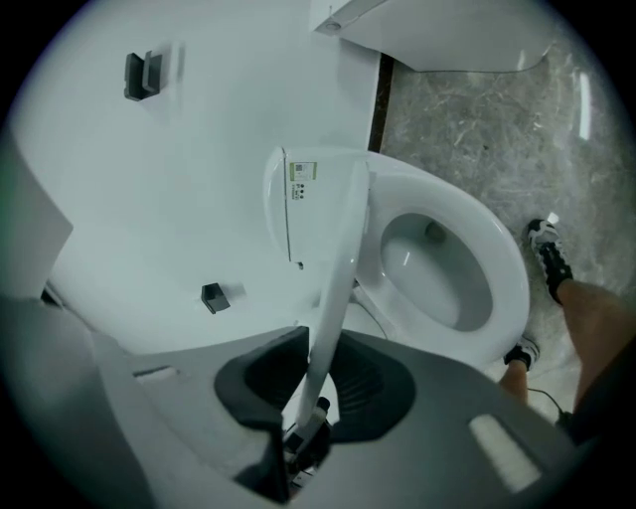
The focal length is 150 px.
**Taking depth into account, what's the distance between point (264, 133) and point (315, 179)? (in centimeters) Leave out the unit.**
36.7

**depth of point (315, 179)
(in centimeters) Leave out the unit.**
39.2

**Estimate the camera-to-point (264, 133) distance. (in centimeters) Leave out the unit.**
49.6

